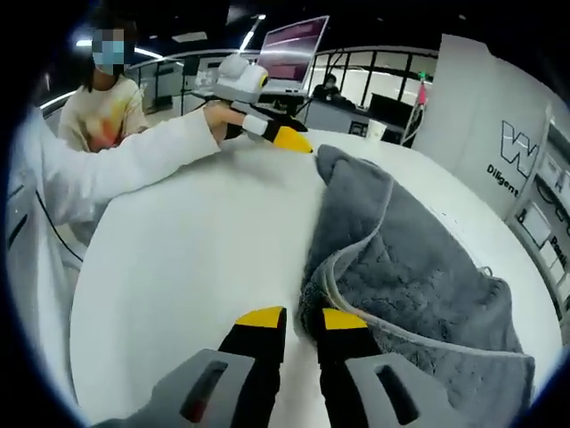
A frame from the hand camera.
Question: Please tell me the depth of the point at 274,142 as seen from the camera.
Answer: About 23.0 cm.

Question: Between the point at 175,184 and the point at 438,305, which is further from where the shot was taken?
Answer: The point at 175,184.

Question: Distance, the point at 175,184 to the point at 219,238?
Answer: About 13.7 cm.

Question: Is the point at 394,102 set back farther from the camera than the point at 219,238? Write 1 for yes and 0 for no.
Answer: 1

